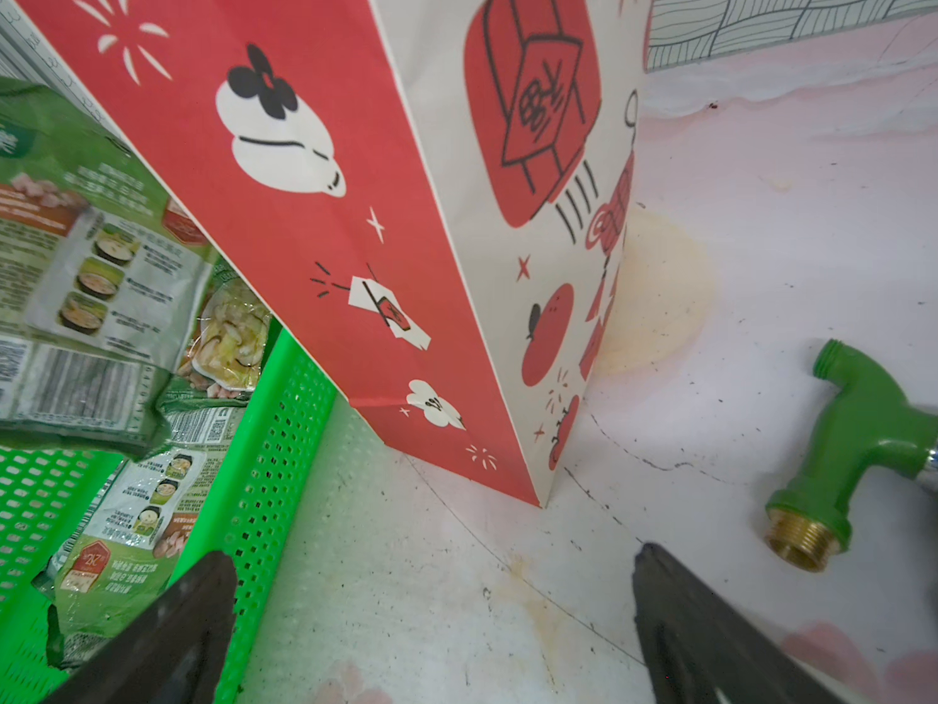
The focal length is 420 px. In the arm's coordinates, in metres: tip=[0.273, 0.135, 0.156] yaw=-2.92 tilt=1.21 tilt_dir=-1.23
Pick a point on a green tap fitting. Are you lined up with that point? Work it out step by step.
Green tap fitting: at (875, 443)
Spot straight below the gripper: (523, 654)
Offset right in the picture ≈ 0.164 m
Offset up in the picture ≈ 0.063 m
Picture right, in the arm's axes = (cos(yaw), sin(yaw)) = (cos(-2.92), sin(-2.92)) = (-0.976, -0.220)
Picture up, in the arm's axes = (-sin(yaw), cos(yaw)) = (0.220, -0.976)
Move = offset right · picture right + offset up · picture up = 0.164 · (-0.976, -0.220) + 0.063 · (0.220, -0.976) = (-0.146, -0.098) m
New position = tip + move = (0.273, 0.135) + (-0.146, -0.098) = (0.127, 0.037) m
Length of the move = √((-0.146)² + (-0.098)²) = 0.176 m
Lined up (within 0.02 m)? 0.176 ≥ 0.02, so no
